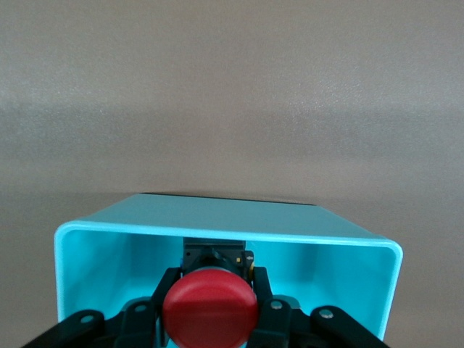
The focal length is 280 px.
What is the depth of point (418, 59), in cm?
17.1
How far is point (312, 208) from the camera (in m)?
0.175
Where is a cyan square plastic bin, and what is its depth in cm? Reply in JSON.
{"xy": [322, 260], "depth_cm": 18.4}
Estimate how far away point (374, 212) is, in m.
0.190
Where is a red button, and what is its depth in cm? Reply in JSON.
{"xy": [210, 306], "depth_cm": 11.0}
